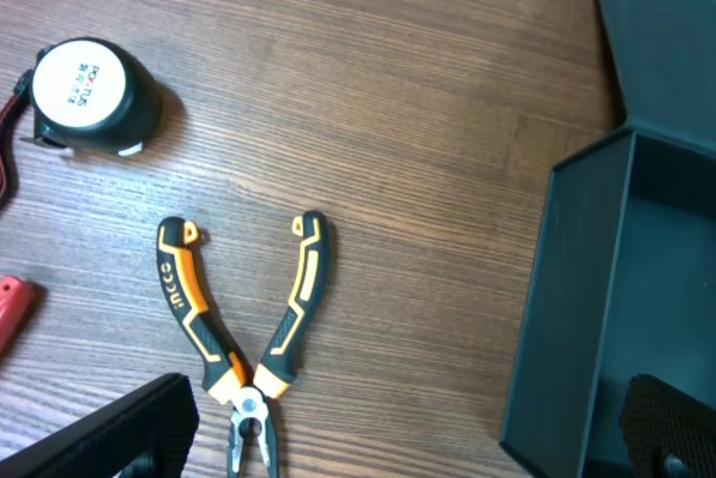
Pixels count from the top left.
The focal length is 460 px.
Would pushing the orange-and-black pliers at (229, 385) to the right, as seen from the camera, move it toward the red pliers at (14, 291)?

no

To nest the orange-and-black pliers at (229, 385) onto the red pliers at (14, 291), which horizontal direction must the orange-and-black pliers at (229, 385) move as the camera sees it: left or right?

left

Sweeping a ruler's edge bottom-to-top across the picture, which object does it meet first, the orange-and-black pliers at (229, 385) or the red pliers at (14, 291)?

the orange-and-black pliers

